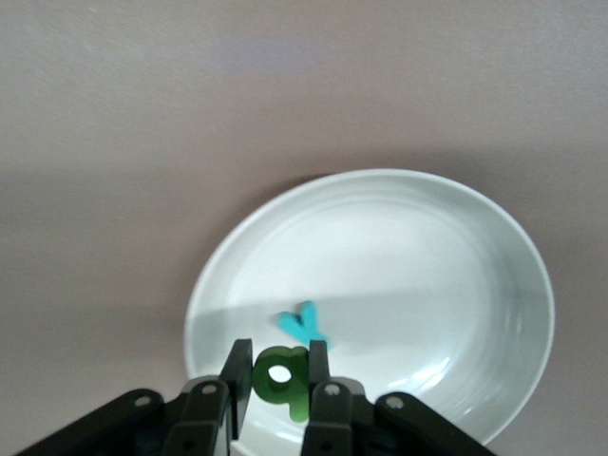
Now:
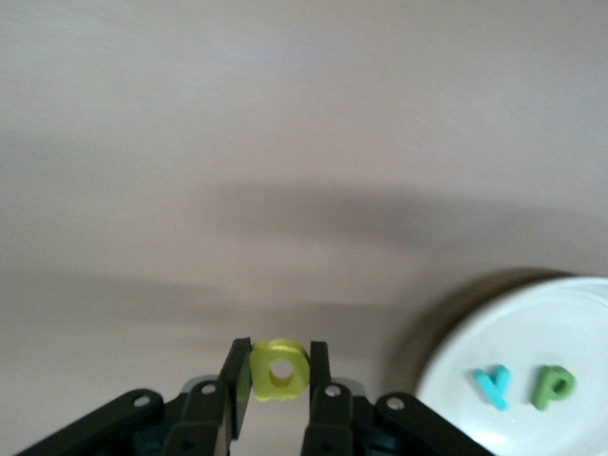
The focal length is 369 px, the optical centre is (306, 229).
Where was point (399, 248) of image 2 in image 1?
[131, 179]
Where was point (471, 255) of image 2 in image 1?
[223, 172]
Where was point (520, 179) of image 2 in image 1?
[251, 63]
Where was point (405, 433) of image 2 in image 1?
on the gripper
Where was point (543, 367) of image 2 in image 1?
[363, 297]
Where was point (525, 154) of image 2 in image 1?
[247, 28]
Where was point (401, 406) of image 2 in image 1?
on the gripper
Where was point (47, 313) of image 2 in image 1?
out of view
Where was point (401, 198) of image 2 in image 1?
[109, 116]
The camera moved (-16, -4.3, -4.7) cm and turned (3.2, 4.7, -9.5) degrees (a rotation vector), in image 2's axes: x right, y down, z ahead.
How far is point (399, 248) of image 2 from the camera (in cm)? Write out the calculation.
Match in image 1: (131, 179)
Lens distortion: small
Without the rotation = (131, 179) rotated by (-3.2, -4.7, 9.5) degrees = (104, 166)
Shift in x = 104 − 399 = -295 px
Pixels from centre = 104 − 306 = -202 px
Depth = (focal length × move right − pixels from centre × move ahead) ÷ shift = (369 × (-16) − (-202) × (-4.7)) ÷ (-295) = (-5904 − 949.4) ÷ (-295) = -6853.4 ÷ (-295) = 23.2 cm
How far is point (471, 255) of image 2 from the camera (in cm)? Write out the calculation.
Match in image 1: (223, 172)
Lens distortion: small
Without the rotation = (223, 172) rotated by (-3.2, -4.7, 9.5) degrees = (201, 176)
Shift in x = 201 − 471 = -270 px
Pixels from centre = 201 − 306 = -105 px
Depth = (focal length × move right − pixels from centre × move ahead) ÷ shift = (369 × (-16) − (-105) × (-4.7)) ÷ (-270) = (-5904 − 493.5) ÷ (-270) = -6397.5 ÷ (-270) = 23.7 cm
